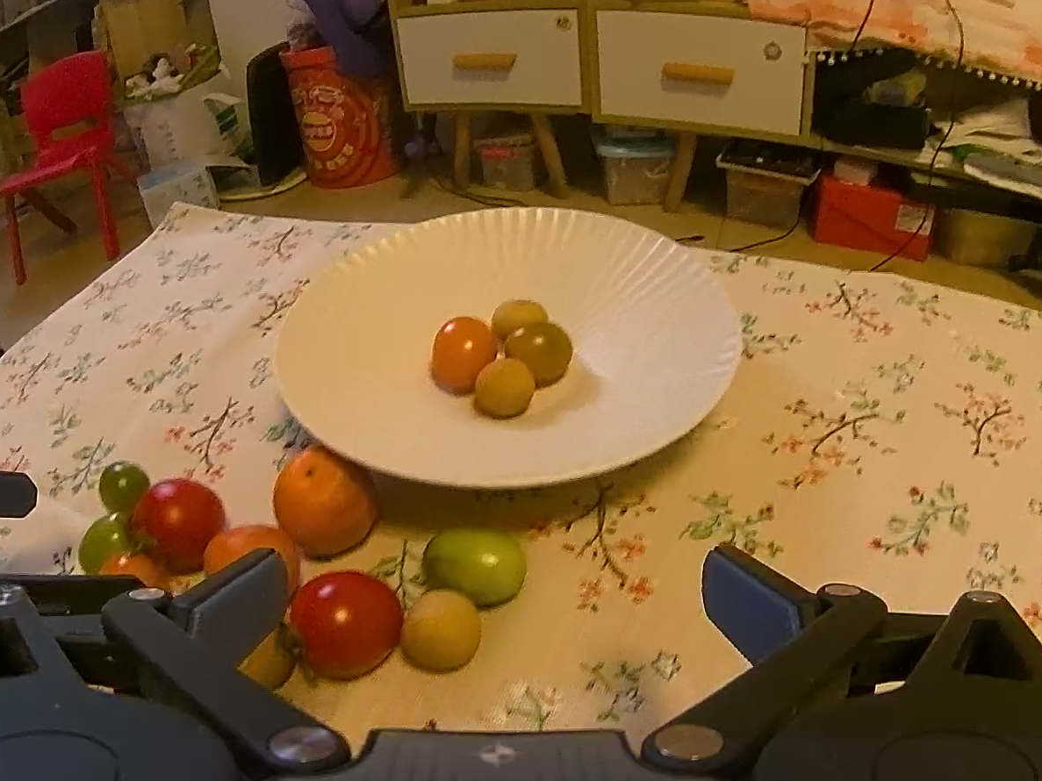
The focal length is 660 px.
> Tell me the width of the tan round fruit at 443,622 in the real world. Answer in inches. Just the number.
1.0
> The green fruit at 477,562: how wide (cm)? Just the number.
3.6
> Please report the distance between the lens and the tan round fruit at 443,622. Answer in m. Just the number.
0.200
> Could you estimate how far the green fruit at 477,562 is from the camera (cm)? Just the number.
21.6
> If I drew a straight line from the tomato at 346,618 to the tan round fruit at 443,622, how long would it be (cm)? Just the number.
3.1
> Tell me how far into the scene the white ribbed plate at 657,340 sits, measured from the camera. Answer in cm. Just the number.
29.9
